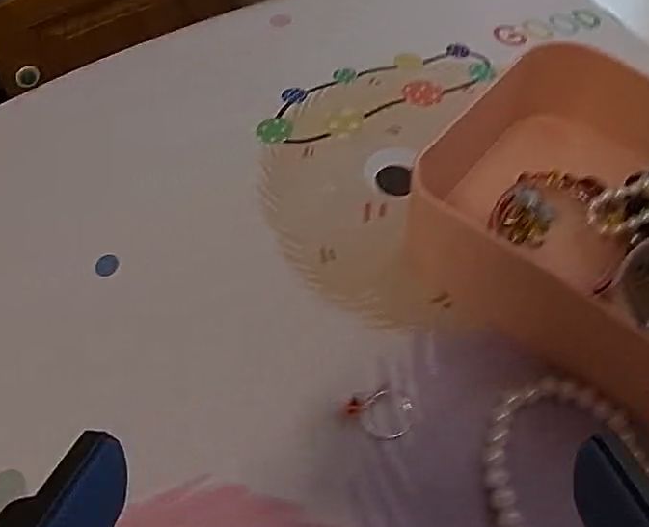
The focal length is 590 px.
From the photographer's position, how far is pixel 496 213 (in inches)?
9.21

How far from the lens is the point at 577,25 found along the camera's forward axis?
32.5 cm

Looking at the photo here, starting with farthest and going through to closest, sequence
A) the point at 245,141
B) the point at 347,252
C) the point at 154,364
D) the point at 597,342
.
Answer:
the point at 245,141
the point at 347,252
the point at 154,364
the point at 597,342

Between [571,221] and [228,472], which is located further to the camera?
[571,221]

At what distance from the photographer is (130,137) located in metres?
0.277

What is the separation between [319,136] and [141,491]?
0.172 meters

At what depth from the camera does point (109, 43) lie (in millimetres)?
731

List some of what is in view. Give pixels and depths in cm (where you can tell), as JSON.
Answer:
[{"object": "pink box", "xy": [550, 267]}, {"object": "pearl bracelet", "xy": [506, 502]}, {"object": "small ring", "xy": [386, 411]}, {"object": "table", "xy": [154, 301], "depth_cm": 22.6}]

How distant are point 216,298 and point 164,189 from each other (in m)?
0.063

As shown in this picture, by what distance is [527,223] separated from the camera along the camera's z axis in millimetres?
233

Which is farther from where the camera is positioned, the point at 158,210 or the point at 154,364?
the point at 158,210

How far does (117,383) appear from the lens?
0.676 ft

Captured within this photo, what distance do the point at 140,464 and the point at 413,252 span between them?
126 mm

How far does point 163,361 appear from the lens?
211mm

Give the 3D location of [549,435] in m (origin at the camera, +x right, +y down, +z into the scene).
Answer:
(0.078, 0.060, 0.190)

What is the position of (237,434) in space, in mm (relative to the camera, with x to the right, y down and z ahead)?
(-30, 58, 195)

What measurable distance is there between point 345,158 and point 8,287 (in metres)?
0.160

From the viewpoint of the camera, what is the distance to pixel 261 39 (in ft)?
1.040
